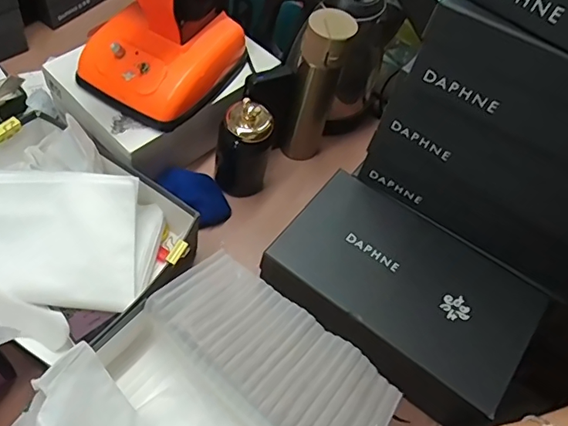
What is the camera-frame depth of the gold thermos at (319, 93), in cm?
75.4
